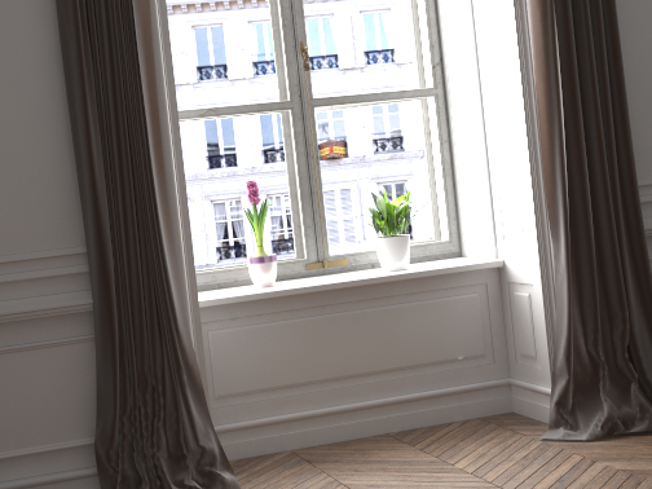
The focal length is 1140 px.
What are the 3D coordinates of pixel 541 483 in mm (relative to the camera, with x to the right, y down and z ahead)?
(749, 835, 4116)

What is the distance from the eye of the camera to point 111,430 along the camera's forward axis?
416 centimetres

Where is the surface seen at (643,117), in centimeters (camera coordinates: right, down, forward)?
(136, -55, 507)

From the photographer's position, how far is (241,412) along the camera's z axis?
191 inches

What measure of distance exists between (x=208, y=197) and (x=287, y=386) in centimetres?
334

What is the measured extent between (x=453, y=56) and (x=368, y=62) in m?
2.97

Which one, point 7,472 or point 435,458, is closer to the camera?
point 7,472

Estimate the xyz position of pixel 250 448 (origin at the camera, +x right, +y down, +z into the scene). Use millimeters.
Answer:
(-322, 859, 4844)

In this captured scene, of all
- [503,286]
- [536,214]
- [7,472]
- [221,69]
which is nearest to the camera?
[7,472]

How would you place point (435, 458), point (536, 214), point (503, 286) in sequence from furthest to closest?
point (503, 286), point (536, 214), point (435, 458)

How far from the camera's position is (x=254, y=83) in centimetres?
812

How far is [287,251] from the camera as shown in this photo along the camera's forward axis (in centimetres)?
824

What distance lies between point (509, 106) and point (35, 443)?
7.92 ft

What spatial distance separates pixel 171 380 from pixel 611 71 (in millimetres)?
2251

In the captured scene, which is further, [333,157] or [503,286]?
[333,157]

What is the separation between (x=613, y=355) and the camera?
485 cm

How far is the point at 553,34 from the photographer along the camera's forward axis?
474cm

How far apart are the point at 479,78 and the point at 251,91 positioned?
10.5 ft

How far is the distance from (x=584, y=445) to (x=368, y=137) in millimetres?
4106

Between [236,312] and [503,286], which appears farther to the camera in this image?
[503,286]

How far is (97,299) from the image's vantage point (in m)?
4.17

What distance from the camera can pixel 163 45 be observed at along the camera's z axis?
170 inches

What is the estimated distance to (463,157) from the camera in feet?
17.7
